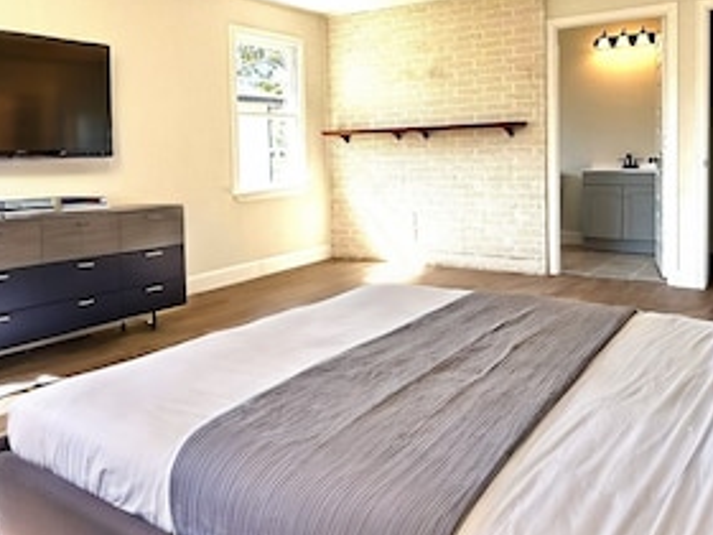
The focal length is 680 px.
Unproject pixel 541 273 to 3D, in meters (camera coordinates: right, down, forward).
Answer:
(1.60, 0.01, 6.23)

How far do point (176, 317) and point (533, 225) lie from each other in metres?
3.24

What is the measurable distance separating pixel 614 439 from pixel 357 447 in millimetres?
602

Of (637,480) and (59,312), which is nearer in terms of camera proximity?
(637,480)

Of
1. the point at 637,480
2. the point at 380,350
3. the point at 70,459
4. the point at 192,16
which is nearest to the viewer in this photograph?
the point at 637,480

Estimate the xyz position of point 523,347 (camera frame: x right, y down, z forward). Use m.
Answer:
(0.54, 0.25, 2.36)

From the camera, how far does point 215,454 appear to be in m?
1.60

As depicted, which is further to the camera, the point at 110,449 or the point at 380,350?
the point at 380,350

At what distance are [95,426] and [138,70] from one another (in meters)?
3.84

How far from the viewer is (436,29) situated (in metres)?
6.36

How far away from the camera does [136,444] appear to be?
1711mm

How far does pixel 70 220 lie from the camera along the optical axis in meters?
4.02

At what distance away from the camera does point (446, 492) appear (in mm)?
1419

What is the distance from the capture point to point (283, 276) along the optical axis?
20.9ft

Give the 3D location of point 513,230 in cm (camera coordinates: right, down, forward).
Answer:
(140, -38, 637)

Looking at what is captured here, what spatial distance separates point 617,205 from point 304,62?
356cm

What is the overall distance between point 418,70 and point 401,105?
390 millimetres

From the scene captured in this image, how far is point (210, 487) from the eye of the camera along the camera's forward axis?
60.9 inches

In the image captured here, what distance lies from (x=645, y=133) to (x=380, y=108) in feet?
9.35

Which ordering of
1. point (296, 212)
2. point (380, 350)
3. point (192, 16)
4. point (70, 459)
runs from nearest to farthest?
point (70, 459)
point (380, 350)
point (192, 16)
point (296, 212)

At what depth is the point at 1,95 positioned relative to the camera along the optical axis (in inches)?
156

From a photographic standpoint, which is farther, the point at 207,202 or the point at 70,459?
the point at 207,202

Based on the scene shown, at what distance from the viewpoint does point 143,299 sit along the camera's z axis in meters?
4.55
